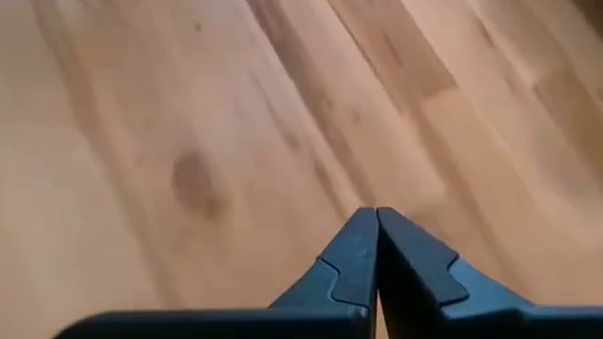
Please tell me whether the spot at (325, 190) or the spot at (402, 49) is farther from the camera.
the spot at (402, 49)
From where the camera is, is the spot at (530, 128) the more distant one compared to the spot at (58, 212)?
yes
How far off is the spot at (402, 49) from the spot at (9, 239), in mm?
205 millimeters
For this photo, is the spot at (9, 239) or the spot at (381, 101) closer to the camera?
the spot at (9, 239)
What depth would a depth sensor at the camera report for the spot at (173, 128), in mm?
196 millimeters
